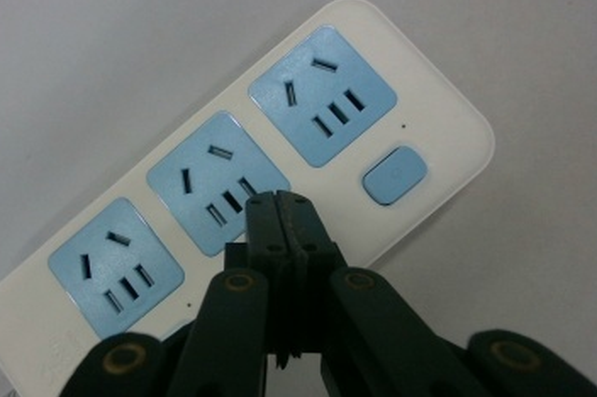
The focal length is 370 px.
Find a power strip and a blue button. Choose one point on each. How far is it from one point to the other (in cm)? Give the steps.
Power strip: at (341, 124), depth ≈ 11.3 cm
Blue button: at (399, 172), depth ≈ 10.9 cm
Gap in the image plane ≈ 2.2 cm
Depth gap = 11.3 - 10.9 = 0.4 cm
Straight-line distance = √(gap in the image plane² + depth gap²) = √(2.2² + 0.4²) = 2.2 cm
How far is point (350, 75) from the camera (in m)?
0.114
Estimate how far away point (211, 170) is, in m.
0.115
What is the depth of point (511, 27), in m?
0.141
